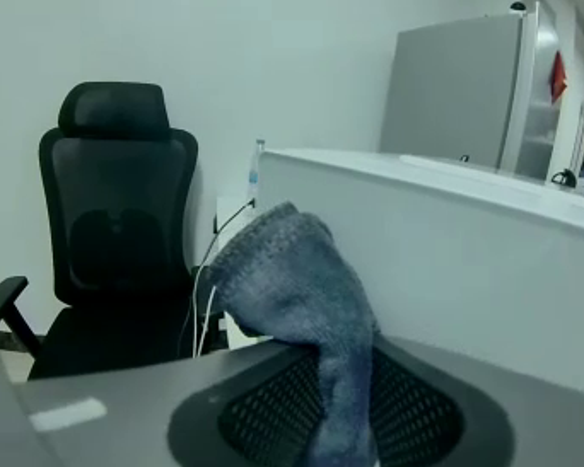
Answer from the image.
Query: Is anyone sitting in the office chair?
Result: No, it's empty.
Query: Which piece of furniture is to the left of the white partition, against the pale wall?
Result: A black office chair
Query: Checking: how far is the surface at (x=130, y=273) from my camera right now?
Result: 33.0 inches
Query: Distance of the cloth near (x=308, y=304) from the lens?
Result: 3.7 inches
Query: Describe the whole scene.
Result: A blue-grey knitted item, which looks like a sock, hangs over dark mesh-patterned parts in the foreground. Behind it are a black office chair with a headrest, a white partition and some cables against a pale wall. A tall grey cabinet stands in the background on the right.
